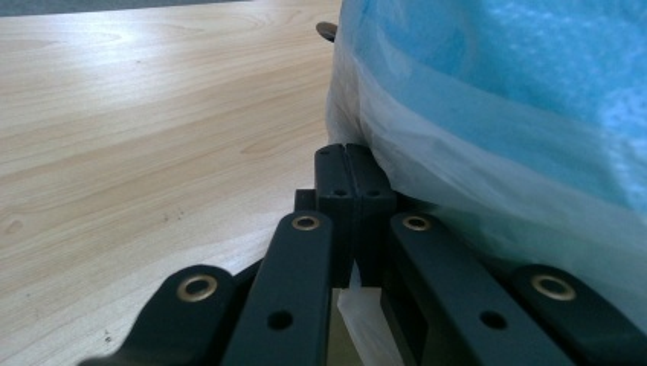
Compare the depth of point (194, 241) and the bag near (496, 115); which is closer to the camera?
That would be the bag near (496, 115).
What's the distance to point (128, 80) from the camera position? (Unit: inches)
About 11.5 in from the camera.
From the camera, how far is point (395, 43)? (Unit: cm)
8.9 cm from the camera.
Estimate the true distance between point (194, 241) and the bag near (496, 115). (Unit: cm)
roughly 21.3 cm
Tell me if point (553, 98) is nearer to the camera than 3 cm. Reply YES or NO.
NO
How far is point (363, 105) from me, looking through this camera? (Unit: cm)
10.5 cm.
